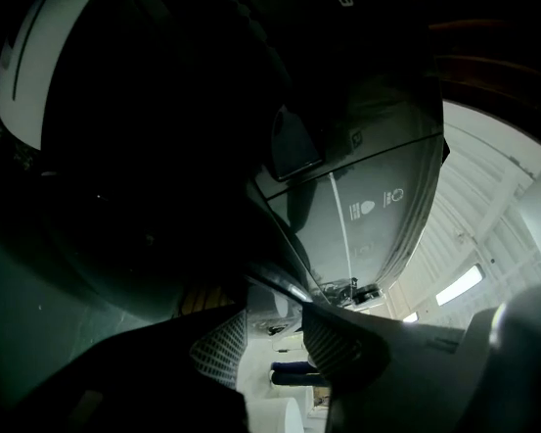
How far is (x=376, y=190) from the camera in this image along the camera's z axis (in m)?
0.085

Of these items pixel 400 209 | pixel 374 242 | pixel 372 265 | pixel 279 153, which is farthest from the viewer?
pixel 372 265

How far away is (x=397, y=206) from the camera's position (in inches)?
3.64

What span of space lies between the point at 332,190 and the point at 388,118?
52mm

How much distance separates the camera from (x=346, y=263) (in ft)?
0.449

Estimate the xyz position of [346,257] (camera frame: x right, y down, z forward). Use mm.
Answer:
(74, 38, 129)

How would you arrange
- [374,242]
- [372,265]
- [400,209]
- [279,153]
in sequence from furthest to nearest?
1. [372,265]
2. [374,242]
3. [400,209]
4. [279,153]

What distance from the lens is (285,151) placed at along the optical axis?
70 mm

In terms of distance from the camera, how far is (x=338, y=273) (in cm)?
15.0

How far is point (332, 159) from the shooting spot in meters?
0.074

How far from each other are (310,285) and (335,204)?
115mm

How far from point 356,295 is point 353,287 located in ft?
0.168

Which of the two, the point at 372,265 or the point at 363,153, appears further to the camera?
the point at 372,265

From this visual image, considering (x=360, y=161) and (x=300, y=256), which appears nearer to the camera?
(x=360, y=161)

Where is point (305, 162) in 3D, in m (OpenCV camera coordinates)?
(0.018, -0.029, 0.075)

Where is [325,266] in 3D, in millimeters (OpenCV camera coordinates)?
(55, 50, 138)

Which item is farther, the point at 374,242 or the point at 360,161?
the point at 374,242

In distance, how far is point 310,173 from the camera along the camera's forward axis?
7.9 cm

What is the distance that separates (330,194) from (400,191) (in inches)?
2.16

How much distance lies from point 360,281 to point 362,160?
6.81 inches

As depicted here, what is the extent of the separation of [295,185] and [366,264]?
0.130 meters

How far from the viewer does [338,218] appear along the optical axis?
0.100 metres

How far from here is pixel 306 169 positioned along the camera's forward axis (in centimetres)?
7.8
